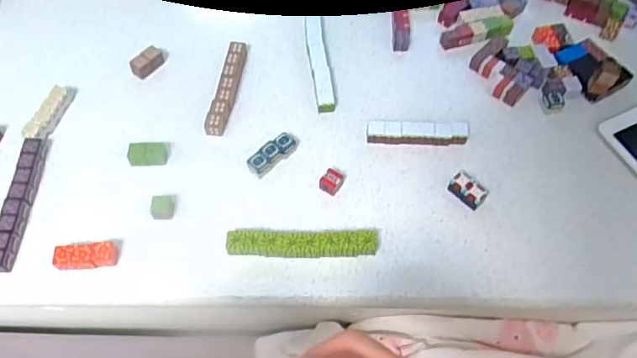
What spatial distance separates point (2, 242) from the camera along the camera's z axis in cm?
58.7

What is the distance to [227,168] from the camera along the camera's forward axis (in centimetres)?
65.7

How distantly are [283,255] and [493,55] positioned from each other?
1.323 ft

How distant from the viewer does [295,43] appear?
2.548ft

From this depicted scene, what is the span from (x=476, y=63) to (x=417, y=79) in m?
0.08

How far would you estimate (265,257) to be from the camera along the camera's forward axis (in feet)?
1.96

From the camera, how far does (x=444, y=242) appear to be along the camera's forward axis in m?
0.60

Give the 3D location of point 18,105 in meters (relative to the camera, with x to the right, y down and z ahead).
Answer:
(-0.399, -0.098, 0.714)

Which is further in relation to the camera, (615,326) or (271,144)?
(615,326)

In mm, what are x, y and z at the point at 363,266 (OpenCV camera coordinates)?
(49, 96, 589)

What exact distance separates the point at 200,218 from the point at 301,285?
5.79 inches

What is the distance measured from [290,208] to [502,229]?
0.25 meters

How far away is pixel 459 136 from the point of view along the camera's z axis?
66.1 cm

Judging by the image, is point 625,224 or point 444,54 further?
point 444,54

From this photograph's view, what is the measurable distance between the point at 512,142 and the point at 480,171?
6.5cm

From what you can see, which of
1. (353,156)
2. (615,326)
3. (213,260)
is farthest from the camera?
(615,326)

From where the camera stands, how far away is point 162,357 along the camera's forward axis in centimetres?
84.8

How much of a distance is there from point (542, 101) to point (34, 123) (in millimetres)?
648

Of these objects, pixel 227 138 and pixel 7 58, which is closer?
pixel 227 138

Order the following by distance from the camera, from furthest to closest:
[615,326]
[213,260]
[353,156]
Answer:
[615,326] > [353,156] > [213,260]

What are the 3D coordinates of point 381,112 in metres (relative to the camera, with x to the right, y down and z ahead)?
(0.082, -0.088, 0.707)

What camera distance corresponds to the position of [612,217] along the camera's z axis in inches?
24.61

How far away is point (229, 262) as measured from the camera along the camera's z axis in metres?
0.60
